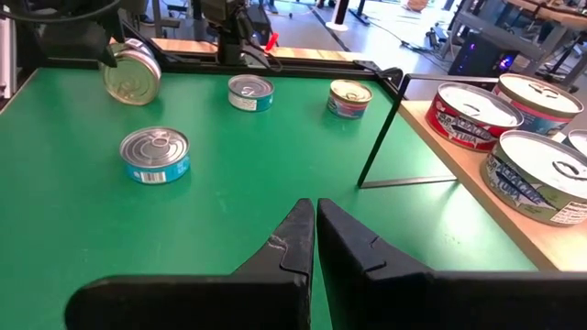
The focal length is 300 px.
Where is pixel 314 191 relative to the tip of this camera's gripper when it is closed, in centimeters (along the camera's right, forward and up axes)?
(2.0, 31.6, -2.1)

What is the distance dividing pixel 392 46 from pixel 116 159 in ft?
12.690

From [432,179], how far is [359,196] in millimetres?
148

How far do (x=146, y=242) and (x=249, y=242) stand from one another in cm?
11.2

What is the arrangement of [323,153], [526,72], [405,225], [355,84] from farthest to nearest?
[526,72] > [355,84] > [323,153] > [405,225]

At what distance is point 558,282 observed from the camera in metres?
0.036

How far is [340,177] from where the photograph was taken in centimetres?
45.7

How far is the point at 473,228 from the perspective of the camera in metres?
0.421

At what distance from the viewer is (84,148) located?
413 mm

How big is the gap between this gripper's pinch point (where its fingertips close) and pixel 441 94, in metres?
0.259

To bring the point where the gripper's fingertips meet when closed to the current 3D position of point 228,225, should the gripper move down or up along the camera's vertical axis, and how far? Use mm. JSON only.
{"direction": "down", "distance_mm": 56}

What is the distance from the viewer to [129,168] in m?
0.370

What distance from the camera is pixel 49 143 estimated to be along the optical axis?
40.9 centimetres

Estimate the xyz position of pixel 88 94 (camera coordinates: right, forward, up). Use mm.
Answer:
(-351, 511, 117)

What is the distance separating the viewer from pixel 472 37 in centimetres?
296.0

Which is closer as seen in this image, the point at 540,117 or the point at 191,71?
the point at 540,117

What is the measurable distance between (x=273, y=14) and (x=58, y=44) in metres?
4.041

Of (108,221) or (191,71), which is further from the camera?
(191,71)

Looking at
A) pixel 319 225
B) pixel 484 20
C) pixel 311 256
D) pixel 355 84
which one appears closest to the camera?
pixel 311 256

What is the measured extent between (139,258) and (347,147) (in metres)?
0.353

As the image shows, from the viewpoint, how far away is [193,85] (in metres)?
0.592

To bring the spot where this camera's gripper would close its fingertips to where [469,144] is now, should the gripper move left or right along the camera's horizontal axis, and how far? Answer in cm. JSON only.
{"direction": "right", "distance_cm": 16.3}

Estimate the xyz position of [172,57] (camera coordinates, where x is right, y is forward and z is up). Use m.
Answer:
(-0.245, 0.612, 0.217)

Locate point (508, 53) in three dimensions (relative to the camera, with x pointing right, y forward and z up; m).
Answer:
(1.984, 2.715, 1.003)

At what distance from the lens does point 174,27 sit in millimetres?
2798

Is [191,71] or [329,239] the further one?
[191,71]

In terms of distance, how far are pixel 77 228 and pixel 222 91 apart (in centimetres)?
36.0
